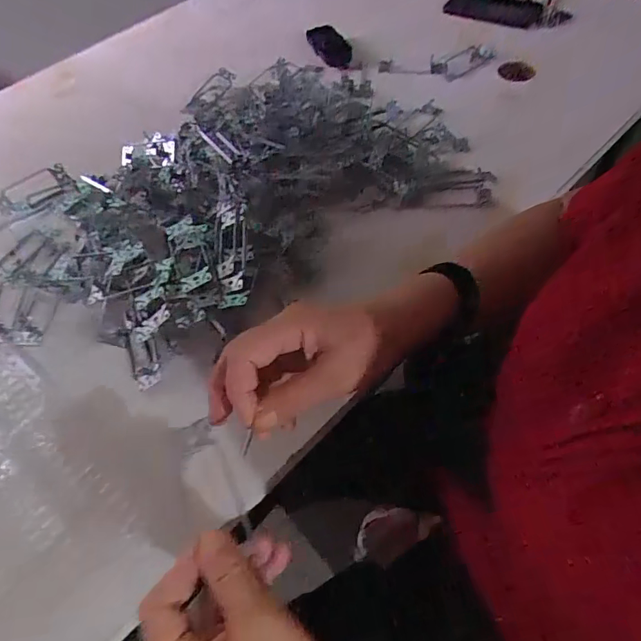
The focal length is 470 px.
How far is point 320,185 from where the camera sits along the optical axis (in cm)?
59.7

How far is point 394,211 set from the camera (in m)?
0.593

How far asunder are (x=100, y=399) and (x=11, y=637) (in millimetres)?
207

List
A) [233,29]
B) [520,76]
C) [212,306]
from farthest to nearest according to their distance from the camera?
[233,29] > [520,76] > [212,306]

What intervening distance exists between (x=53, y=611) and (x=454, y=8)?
1.026m

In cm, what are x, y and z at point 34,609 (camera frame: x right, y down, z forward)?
(-23.8, 24.1, 39.3)

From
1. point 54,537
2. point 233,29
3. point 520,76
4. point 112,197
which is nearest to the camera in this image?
point 54,537

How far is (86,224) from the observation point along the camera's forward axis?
0.595 metres

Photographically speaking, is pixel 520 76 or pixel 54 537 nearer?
pixel 54 537

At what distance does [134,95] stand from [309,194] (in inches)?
26.59

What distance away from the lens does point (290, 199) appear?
0.585 m

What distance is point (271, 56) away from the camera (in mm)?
1082

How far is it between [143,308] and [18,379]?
0.516 ft

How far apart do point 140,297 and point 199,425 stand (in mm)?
155

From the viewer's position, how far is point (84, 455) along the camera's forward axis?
457 millimetres

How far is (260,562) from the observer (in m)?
0.313

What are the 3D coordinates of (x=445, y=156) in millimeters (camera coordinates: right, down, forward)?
(169, -221, 638)

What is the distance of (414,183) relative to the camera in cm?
60.6

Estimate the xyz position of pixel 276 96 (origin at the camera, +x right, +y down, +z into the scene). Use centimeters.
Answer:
(-6.8, -34.5, 72.6)

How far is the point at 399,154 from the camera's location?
626mm

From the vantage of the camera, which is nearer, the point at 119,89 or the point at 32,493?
the point at 32,493

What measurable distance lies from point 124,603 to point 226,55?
100.1 cm

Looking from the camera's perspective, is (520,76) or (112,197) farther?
(520,76)
